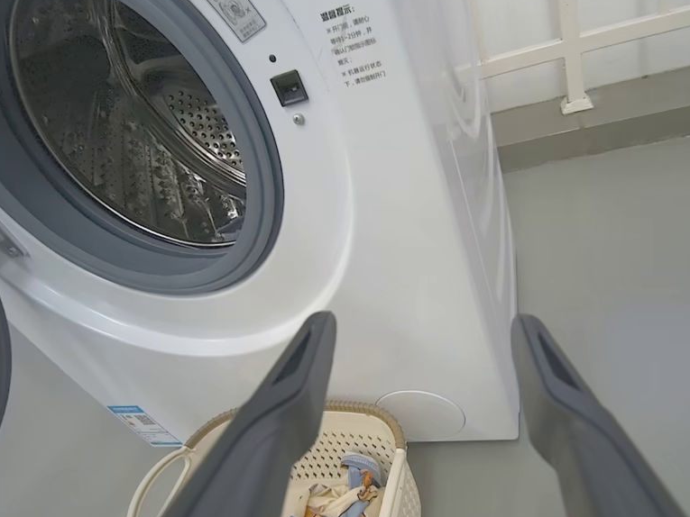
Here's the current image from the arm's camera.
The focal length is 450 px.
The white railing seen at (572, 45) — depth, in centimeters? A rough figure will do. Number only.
92
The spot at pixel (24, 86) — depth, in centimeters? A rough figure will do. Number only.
51
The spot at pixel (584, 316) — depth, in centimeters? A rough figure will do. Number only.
62
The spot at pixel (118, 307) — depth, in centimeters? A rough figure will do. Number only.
56
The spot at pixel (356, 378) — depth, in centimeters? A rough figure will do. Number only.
50
